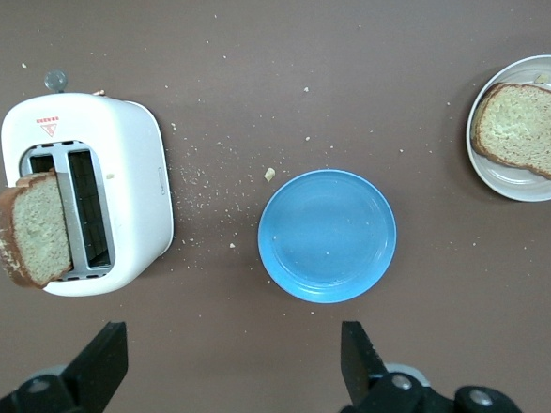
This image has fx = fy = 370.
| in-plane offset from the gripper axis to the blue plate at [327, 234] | 11.2 cm to the right; 3.4 cm down. |
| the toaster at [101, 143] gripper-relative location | 15.2 cm to the left; 9.4 cm up; 22.0 cm forward. |
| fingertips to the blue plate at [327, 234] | 39.4 cm. |
